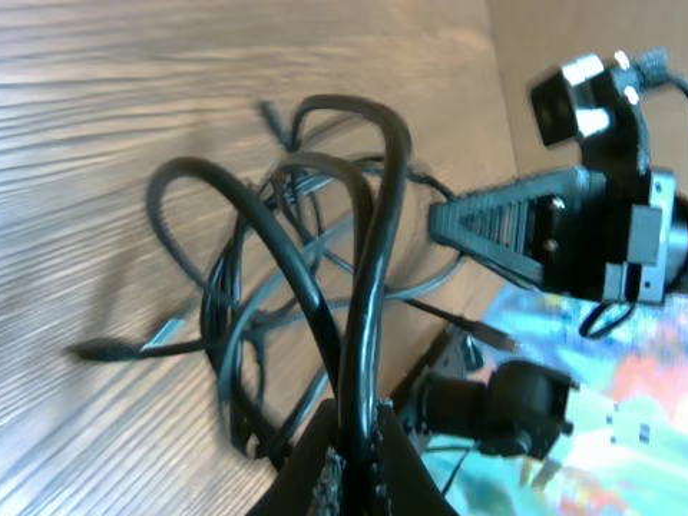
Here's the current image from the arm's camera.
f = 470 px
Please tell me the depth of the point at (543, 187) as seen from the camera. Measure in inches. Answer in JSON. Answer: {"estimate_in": 9.3}
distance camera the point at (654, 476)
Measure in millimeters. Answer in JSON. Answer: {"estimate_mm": 377}
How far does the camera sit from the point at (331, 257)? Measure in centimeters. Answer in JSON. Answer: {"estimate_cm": 37.6}
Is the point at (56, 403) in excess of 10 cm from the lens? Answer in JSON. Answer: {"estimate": true}
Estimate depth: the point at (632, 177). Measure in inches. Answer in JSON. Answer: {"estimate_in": 8.7}
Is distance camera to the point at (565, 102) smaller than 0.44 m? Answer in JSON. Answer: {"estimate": true}
